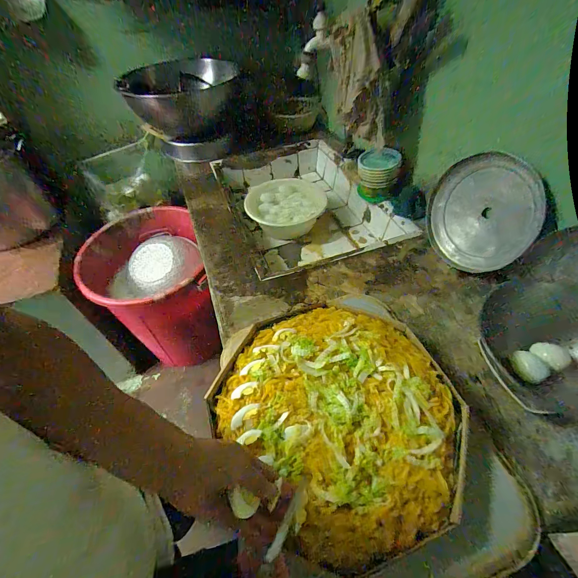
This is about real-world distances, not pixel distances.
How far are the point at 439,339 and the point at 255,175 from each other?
0.878m

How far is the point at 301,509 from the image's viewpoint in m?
0.354

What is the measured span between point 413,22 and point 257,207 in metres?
0.577

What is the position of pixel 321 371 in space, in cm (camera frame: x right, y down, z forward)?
(5.1, 13.2, 47.1)

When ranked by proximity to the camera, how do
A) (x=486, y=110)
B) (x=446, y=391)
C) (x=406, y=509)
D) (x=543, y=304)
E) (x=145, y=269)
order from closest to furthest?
(x=406, y=509) < (x=446, y=391) < (x=543, y=304) < (x=486, y=110) < (x=145, y=269)

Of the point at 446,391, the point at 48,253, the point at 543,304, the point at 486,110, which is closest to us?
the point at 446,391

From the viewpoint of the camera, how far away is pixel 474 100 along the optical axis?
25.41 inches

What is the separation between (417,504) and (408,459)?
47 millimetres

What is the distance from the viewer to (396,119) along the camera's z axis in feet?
2.395

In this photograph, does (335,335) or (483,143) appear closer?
(335,335)

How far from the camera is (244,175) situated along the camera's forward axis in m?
1.129

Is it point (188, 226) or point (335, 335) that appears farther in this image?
point (188, 226)

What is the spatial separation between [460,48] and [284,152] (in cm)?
59.6

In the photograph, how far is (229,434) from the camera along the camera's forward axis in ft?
1.375

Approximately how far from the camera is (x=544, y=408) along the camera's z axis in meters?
0.446

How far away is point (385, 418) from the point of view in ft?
1.367

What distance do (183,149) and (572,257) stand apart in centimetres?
109.0

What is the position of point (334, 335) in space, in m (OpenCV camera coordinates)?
(0.077, 0.079, 0.505)

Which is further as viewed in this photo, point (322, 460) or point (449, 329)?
point (449, 329)

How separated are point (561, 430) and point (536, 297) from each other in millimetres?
214

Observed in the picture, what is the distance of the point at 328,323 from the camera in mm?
529

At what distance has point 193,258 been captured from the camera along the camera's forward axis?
3.888 feet

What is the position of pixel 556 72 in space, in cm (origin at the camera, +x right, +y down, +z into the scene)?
(50.4, -40.7, 55.9)
